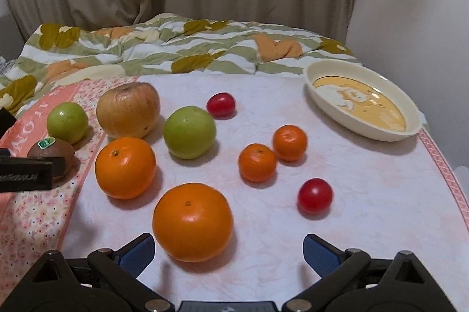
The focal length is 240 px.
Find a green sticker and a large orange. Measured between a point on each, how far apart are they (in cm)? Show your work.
Green sticker: pixel (43, 144), depth ≈ 20.2 cm
Large orange: pixel (192, 218), depth ≈ 15.1 cm
Difference in the image plane ≈ 18.5 cm
Depth difference = 20.2 − 15.1 = 5.1 cm
Straight-line distance = √(difference in the image plane² + depth difference²) = √(18.5² + 5.1²) = 19.2 cm
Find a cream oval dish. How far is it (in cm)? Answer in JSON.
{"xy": [353, 95], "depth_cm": 33.5}
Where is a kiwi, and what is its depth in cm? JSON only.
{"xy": [59, 148], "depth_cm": 20.9}
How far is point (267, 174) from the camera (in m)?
0.216
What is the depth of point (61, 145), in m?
0.213
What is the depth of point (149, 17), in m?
1.121
